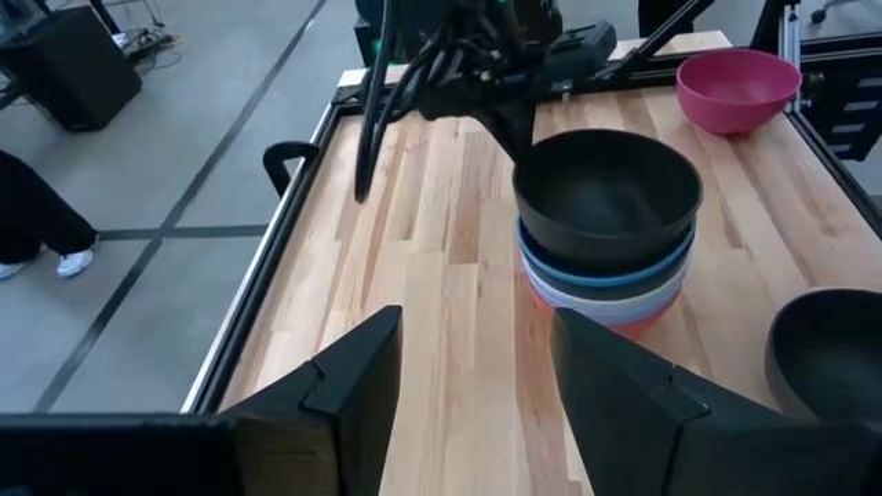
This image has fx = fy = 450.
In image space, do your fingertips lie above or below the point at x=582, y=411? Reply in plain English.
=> In the shot, the fingertips are above the point at x=582, y=411.
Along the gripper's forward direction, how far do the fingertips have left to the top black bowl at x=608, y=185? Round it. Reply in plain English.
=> Projected onto the approach axis, the distance from the fingertips to the top black bowl at x=608, y=185 comes to 31 centimeters.
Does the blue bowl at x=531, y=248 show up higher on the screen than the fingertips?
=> Yes.
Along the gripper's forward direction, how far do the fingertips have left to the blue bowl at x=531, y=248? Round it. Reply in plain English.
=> Projected onto the approach axis, the distance from the fingertips to the blue bowl at x=531, y=248 comes to 27 centimeters.
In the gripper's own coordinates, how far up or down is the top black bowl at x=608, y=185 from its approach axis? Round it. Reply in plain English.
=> The up/down offset of the top black bowl at x=608, y=185 from the tool axis, in the tool frame, is 3 centimeters down.
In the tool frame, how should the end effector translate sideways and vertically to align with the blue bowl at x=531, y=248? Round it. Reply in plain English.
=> The alignment correction needed for the blue bowl at x=531, y=248 in the tool frame is 7 centimeters right and 8 centimeters down.
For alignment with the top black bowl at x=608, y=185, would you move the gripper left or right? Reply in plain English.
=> To grasp the top black bowl at x=608, y=185, the jaws have to slide right.
